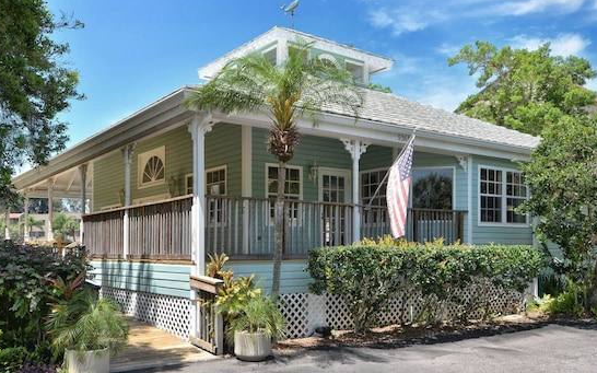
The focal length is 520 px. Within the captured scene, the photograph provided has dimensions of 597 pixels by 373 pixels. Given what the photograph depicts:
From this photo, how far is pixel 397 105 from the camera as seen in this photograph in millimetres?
14431

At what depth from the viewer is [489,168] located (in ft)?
42.9

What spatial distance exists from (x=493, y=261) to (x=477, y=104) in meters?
22.9

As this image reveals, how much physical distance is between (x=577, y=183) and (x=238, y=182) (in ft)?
22.5

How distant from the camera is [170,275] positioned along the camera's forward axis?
916 cm

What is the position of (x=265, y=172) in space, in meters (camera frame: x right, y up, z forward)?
(-0.74, 0.31, 11.52)

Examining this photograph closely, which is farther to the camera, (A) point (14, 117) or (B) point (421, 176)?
(B) point (421, 176)

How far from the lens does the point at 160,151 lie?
13.8 meters

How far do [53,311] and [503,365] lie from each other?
617 cm

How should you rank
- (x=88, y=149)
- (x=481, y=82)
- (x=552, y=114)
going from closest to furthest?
(x=88, y=149) < (x=552, y=114) < (x=481, y=82)

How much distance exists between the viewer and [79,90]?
33.4ft

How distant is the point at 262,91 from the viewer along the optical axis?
8117mm

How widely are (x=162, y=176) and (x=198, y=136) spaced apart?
554 centimetres

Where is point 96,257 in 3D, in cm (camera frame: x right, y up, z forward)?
(-491, -173, 1252)

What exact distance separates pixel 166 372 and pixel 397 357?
10.9 ft

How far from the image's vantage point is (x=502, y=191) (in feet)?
43.9

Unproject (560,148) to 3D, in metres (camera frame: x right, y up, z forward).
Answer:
(5.46, 0.80, 11.04)

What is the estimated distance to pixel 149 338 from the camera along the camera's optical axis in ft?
28.4

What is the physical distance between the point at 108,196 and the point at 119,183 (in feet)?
2.87

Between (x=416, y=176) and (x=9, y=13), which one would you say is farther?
(x=416, y=176)

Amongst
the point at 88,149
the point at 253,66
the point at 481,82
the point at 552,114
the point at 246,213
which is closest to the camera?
the point at 253,66

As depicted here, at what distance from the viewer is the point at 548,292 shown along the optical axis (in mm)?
13540

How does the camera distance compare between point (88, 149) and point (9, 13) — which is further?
point (88, 149)
